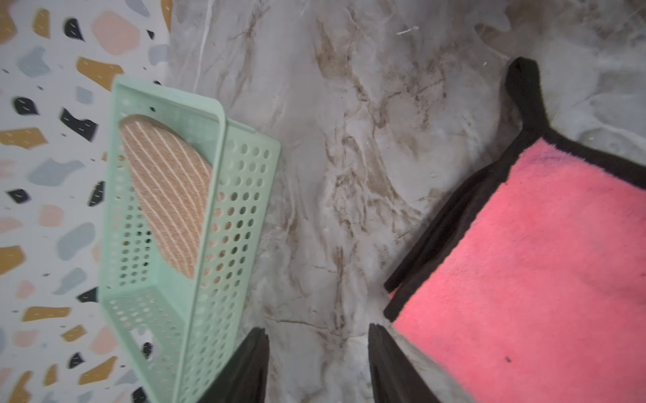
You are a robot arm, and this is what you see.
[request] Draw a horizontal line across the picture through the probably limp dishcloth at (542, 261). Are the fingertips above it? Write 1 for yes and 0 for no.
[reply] 0
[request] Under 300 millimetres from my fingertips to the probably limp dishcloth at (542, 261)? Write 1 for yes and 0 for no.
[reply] 1
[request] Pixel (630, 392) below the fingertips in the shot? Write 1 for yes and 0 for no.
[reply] 1
